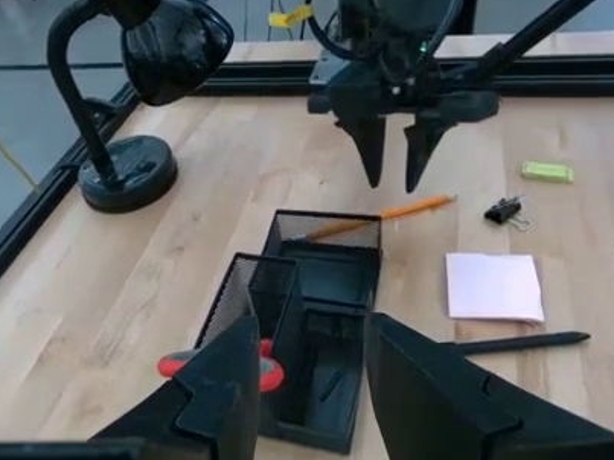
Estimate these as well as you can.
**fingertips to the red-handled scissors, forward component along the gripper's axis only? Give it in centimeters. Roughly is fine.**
14cm

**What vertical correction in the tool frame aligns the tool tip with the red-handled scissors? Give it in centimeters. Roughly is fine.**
11cm down

